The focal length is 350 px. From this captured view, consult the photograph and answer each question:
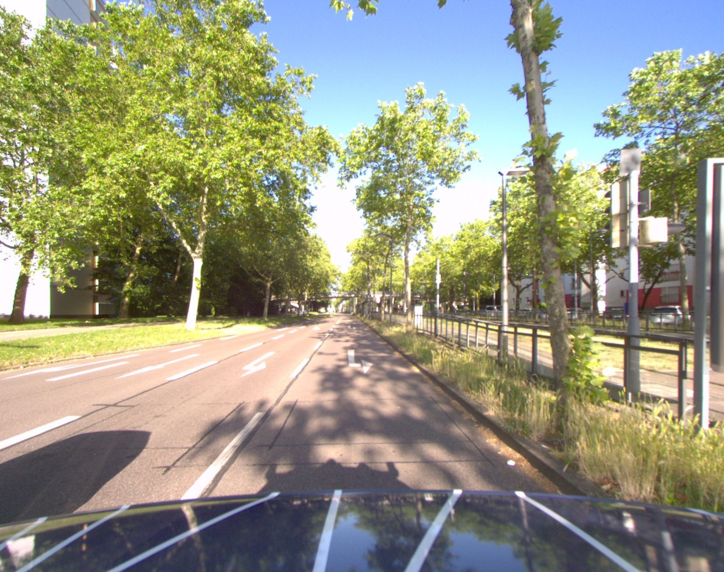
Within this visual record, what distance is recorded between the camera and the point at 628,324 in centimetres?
585

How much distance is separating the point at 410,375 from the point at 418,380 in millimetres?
581

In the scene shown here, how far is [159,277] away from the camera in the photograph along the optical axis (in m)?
36.1

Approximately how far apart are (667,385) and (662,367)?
4204mm

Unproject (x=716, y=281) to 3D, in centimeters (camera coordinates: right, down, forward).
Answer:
(319, -2, 347)

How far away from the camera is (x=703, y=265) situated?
11.5ft

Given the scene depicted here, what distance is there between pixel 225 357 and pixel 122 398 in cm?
597

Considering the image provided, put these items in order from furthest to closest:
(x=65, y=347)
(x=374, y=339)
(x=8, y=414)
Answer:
(x=374, y=339) → (x=65, y=347) → (x=8, y=414)

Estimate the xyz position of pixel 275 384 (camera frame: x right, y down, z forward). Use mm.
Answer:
(-2071, 2301, 7966)

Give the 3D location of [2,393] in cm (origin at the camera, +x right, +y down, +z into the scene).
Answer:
(-814, 241, 724)

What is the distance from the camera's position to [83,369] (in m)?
10.2

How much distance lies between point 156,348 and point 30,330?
8.39 m

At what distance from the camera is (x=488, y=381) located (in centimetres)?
691

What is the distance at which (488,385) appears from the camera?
628 cm

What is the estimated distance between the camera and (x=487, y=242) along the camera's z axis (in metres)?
43.1

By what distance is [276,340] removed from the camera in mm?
19396

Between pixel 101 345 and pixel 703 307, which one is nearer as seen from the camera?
pixel 703 307

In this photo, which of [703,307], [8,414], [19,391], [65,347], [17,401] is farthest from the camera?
[65,347]

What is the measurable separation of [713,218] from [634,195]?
2.68m

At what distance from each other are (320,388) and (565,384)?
476 centimetres

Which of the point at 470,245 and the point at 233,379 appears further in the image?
the point at 470,245

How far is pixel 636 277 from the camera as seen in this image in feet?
18.9

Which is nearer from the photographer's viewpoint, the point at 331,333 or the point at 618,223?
the point at 618,223
